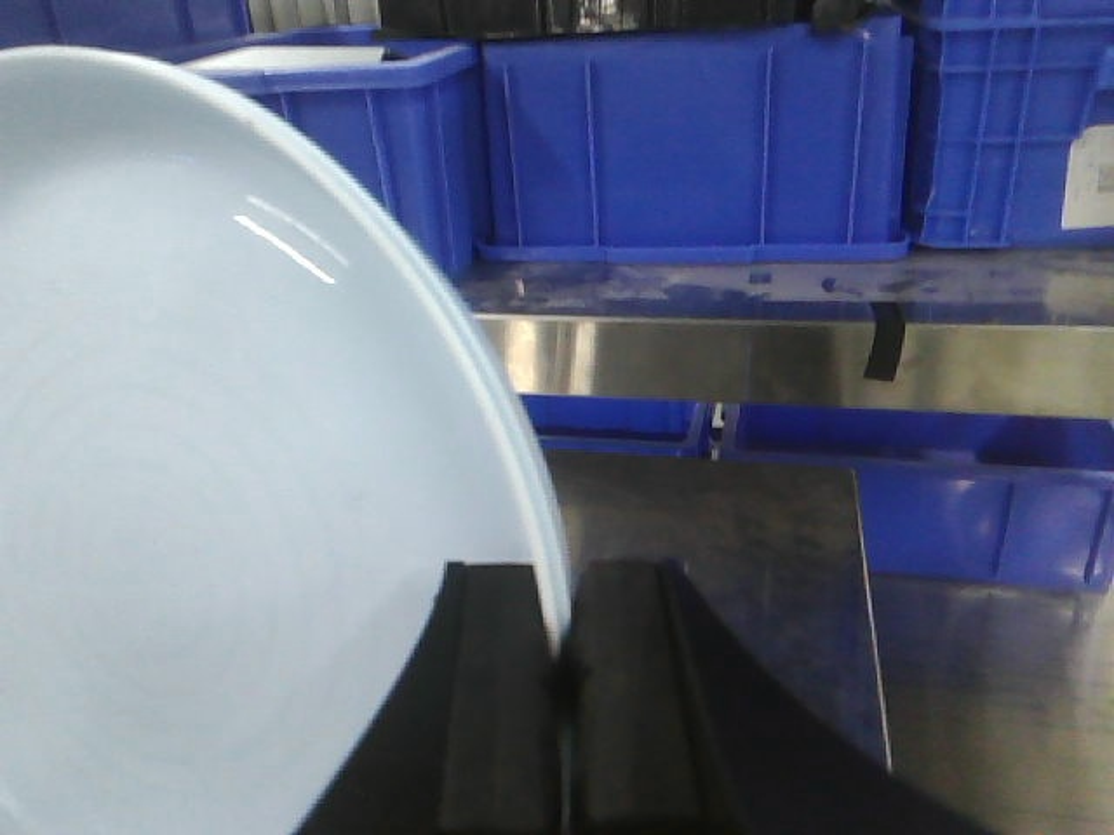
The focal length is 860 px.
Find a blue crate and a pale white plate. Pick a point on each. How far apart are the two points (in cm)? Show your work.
Blue crate: at (724, 146), depth ≈ 68.4 cm
Pale white plate: at (261, 418), depth ≈ 16.8 cm
Difference in the image plane ≈ 27.5 cm
Depth difference = 68.4 - 16.8 = 51.6 cm
Straight-line distance = √(difference in the image plane² + depth difference²) = √(27.5² + 51.6²) = 58.5 cm
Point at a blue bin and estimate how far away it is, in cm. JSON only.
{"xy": [1015, 73], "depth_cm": 61.8}
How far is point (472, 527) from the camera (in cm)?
14.1
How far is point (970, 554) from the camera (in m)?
1.031
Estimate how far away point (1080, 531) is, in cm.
99.1
